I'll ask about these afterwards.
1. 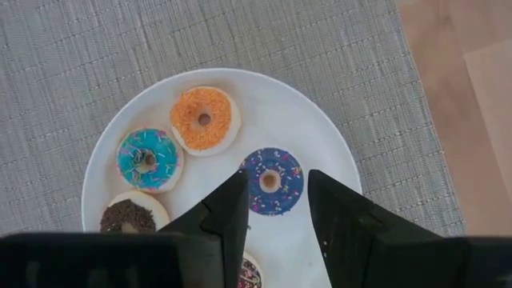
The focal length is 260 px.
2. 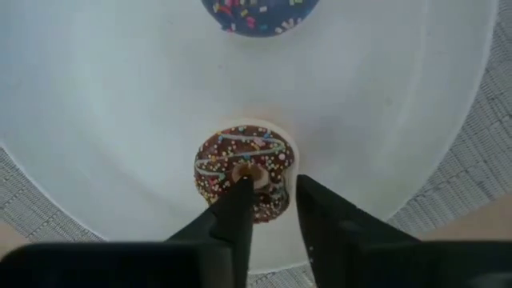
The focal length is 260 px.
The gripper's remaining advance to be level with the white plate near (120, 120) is 2.5cm.
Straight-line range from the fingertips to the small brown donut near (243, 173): 1.8cm.
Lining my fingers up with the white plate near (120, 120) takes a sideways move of 7.6cm left.
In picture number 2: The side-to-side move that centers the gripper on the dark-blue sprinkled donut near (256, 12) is 1.0cm left.
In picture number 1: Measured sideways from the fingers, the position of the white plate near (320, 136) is 3.3cm right.
